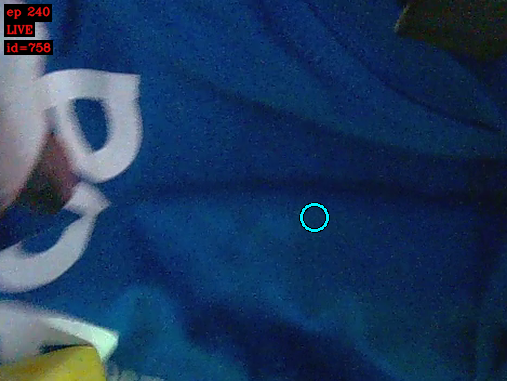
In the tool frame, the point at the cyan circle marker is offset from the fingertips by 1 mm to the right, 27 mm up and 20 mm forward.
